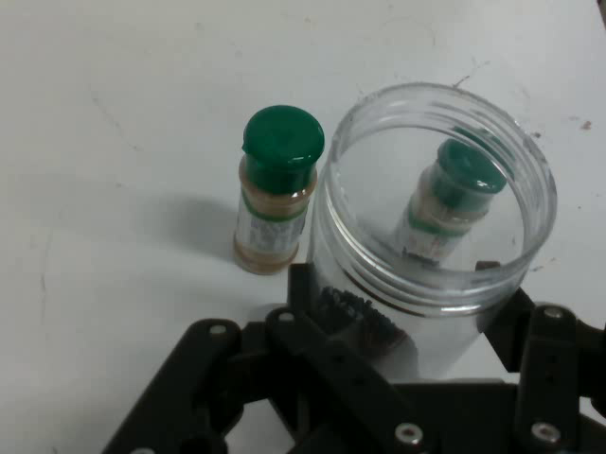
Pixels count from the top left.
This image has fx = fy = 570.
In camera coordinates, the spot at (178, 219) has a depth of 34.2 cm.
The scene depth at the spot at (207, 205) is 35.0 cm.
Comparing how far the spot at (101, 244) and the spot at (235, 148) are from the camera, the farther is the spot at (235, 148).
